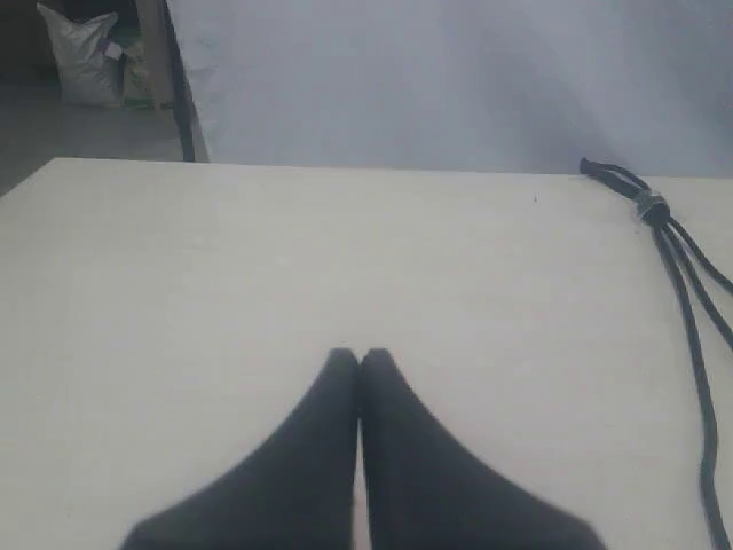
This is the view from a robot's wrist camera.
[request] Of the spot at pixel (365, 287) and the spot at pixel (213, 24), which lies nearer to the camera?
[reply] spot at pixel (365, 287)
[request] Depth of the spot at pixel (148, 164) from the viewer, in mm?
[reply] 707
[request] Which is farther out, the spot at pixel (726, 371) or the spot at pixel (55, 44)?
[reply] spot at pixel (55, 44)
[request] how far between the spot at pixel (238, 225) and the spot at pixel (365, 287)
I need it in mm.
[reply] 172
